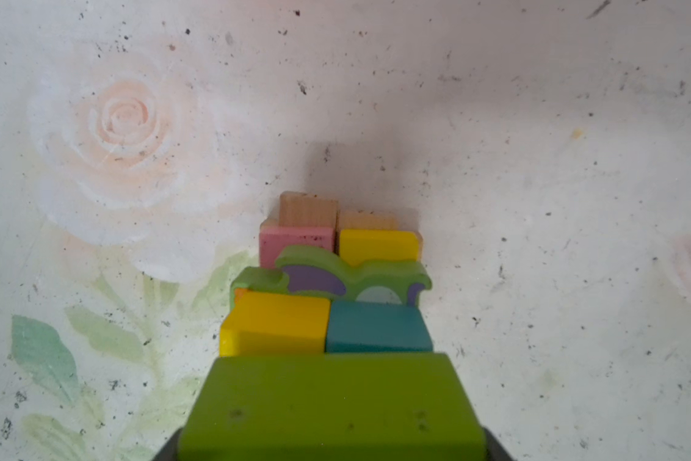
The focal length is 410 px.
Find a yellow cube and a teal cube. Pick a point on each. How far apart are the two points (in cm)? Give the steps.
Yellow cube: at (273, 323), depth ~ 11.9 cm
Teal cube: at (366, 328), depth ~ 12.0 cm
Gap across the image ~ 2.7 cm
Depth gap = 12.0 - 11.9 = 0.1 cm
Straight-line distance = sqrt(gap across the image**2 + depth gap**2) = sqrt(2.7**2 + 0.1**2) = 2.7 cm
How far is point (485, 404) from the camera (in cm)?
21.1
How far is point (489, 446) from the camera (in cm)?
8.4
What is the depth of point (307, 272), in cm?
14.0
